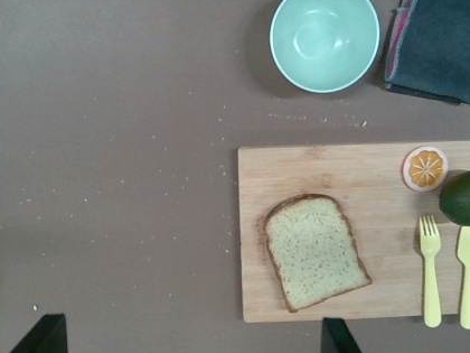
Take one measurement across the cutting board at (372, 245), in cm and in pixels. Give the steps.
Actual size ~ 23.5 cm
Opposite edges: (368, 143), (375, 316)
Size in the image = sqrt((375 - 368)**2 + (316 - 143)**2) = 173 px
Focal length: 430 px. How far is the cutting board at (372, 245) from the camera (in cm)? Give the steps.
Depth = focal length * actual size / size in the image = 430 * 23.5 / 173 = 58.4 cm
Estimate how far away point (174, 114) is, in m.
0.538
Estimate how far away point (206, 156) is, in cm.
55.0
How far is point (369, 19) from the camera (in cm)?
46.8
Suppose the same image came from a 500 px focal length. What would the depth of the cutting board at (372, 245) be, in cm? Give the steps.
Depth = focal length * actual size / size in the image = 500 * 23.5 / 173 = 67.9 cm
